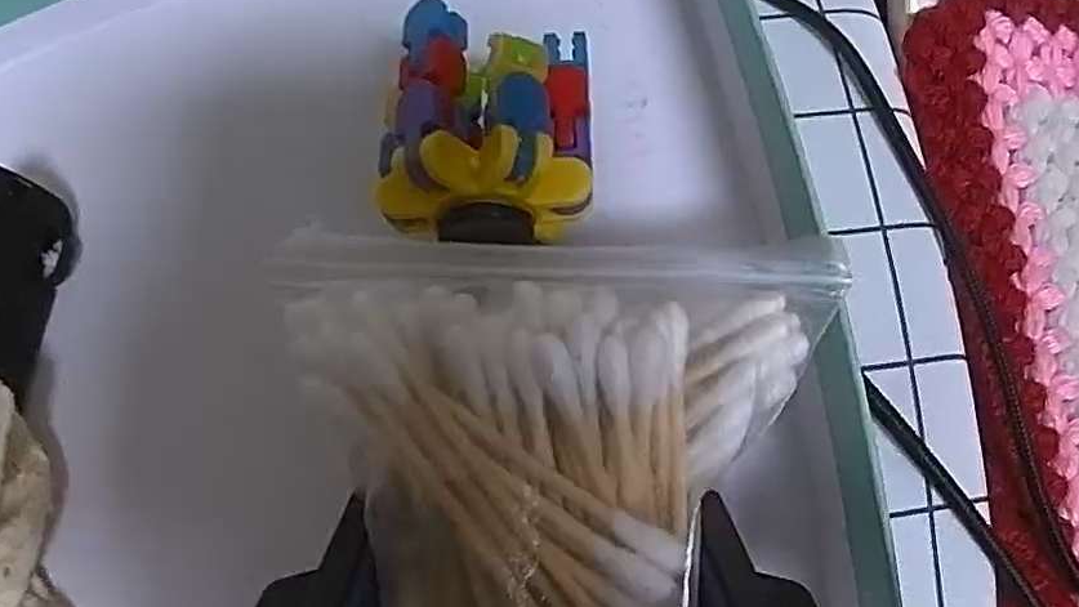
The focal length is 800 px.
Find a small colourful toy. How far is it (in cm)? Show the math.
Position in the image: (486, 154)
Edge pixels: (387, 110), (591, 140)
Size in pixels = sqrt((591 - 387)^2 + (140 - 110)^2) = 206 px
True size: about 3.5 cm
Distance = focal length * true size / size in pixels = 800 * 3.5 / 206 = 13.6 cm
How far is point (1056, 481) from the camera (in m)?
0.13
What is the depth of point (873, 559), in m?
0.10
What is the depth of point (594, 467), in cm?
10.4
